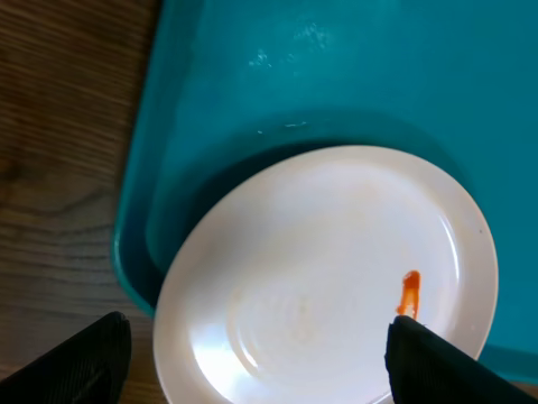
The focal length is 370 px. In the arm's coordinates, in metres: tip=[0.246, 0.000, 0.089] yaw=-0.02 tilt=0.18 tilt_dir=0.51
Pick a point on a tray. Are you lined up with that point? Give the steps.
Tray: pixel (467, 83)
Spot straight below the gripper: (231, 217)
Gap right in the picture ~ 0.120 m
Gap up in the picture ~ 0.056 m
Picture right, in the arm's axes = (cos(yaw), sin(yaw)) = (cos(-0.02), sin(-0.02)) = (1.000, -0.020)
Picture up, in the arm's axes = (-sin(yaw), cos(yaw)) = (0.020, 1.000)
Move = gap right * picture right + gap up * picture up = 0.120 * (1.000, -0.020) + 0.056 * (0.020, 1.000) = (0.121, 0.054) m
New position = tip + move = (0.246, 0.000) + (0.121, 0.054) = (0.367, 0.054) m
Distance to move = sqrt(0.121**2 + 0.054**2) = 0.133 m
Lined up (within 0.02 m)? 0.133 >= 0.02, so no
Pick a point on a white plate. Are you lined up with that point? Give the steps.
White plate: pixel (298, 254)
Spot straight below the gripper: (231, 217)
Gap right in the picture ~ 0.036 m
Gap up in the picture ~ -0.027 m
Picture right, in the arm's axes = (cos(yaw), sin(yaw)) = (cos(-0.02), sin(-0.02)) = (1.000, -0.020)
Picture up, in the arm's axes = (-sin(yaw), cos(yaw)) = (0.020, 1.000)
Move = gap right * picture right + gap up * picture up = 0.036 * (1.000, -0.020) + (-0.027) * (0.020, 1.000) = (0.035, -0.028) m
New position = tip + move = (0.246, 0.000) + (0.035, -0.028) = (0.281, -0.028) m
Distance to move = sqrt(0.035**2 + (-0.028)**2) = 0.045 m
Lined up (within 0.02 m)? 0.045 >= 0.02, so no
